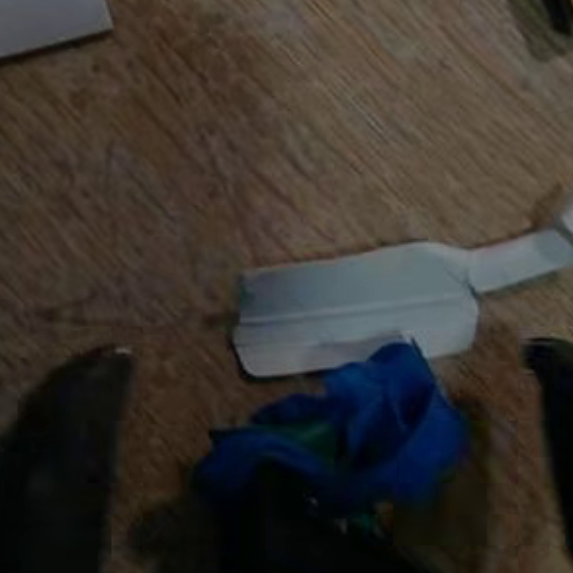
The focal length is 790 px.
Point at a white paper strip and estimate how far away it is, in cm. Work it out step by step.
Position in the image: (388, 300)
Endpoints: (408, 244), (437, 358)
Apparent span = √((437 − 408)² + (358 − 244)²) = 118 px
Actual span ≈ 1.8 cm
Depth = focal length × actual span ÷ apparent span = 790 × 1.8 ÷ 118 = 12.1 cm
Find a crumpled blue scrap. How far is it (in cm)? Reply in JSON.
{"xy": [351, 423], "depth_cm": 10.4}
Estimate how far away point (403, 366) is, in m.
0.113
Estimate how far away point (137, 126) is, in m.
0.123
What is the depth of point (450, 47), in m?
0.132
